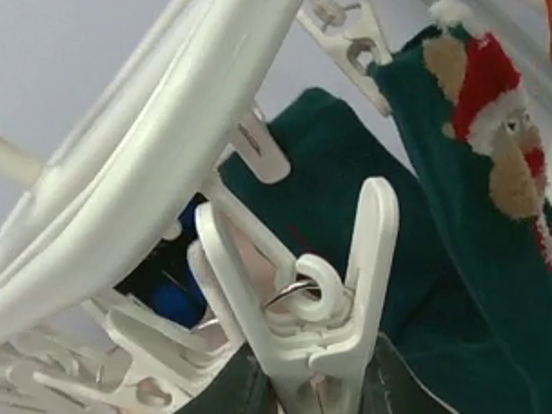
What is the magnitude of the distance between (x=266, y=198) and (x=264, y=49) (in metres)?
0.170

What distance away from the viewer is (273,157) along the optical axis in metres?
0.288

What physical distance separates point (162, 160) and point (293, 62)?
0.536 m

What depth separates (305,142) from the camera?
29.1 centimetres

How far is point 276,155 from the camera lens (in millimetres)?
288

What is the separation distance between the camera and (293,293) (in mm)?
128

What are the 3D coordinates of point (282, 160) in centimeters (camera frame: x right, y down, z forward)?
(0.3, -1.8, 29.0)

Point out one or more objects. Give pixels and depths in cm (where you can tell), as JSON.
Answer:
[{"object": "white clip", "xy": [315, 342], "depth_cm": 12.3}, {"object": "teal sock", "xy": [505, 296]}]

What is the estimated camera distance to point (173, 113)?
11.6cm

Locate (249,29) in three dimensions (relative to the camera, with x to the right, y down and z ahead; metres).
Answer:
(-0.004, -0.029, 0.121)

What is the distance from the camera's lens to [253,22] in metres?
0.122

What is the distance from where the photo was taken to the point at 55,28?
0.545m

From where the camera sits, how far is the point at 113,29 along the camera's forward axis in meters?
0.566
